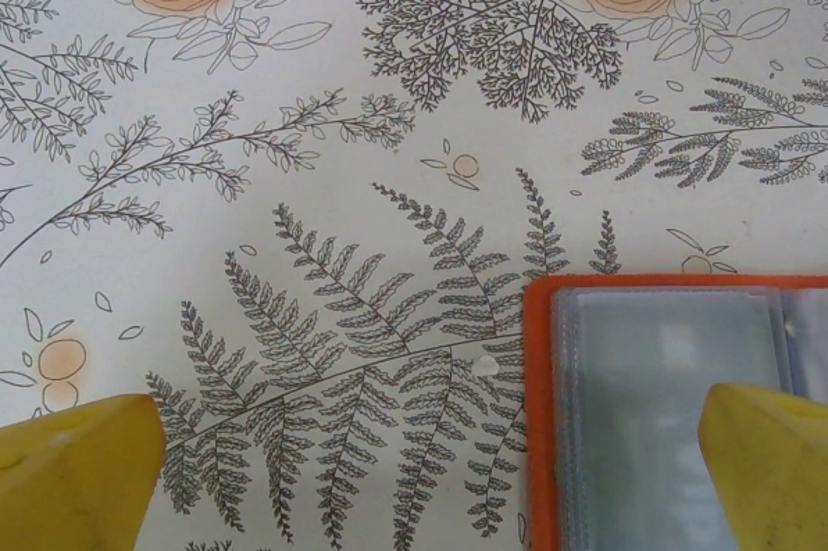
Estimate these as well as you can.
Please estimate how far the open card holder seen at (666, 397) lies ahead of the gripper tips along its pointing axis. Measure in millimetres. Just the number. 36
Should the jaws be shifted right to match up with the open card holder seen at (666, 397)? Yes
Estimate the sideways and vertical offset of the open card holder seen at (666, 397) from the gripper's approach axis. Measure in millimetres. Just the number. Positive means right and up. 62, -31
